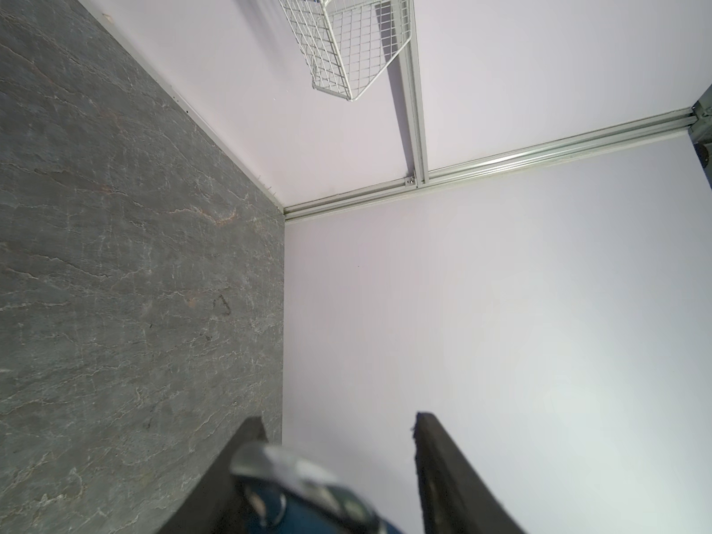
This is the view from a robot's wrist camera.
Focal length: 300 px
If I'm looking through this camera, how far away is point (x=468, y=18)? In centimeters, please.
About 45 cm

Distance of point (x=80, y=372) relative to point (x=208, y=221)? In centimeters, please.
About 29 cm

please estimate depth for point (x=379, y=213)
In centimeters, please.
About 82 cm

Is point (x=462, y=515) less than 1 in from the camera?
No

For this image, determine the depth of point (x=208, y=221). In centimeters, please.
About 52 cm

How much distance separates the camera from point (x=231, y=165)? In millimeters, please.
About 615 mm

